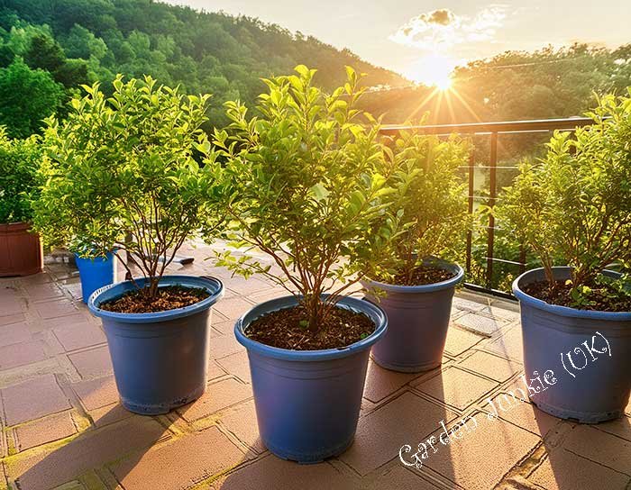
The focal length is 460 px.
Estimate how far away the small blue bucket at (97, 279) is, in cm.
295.9
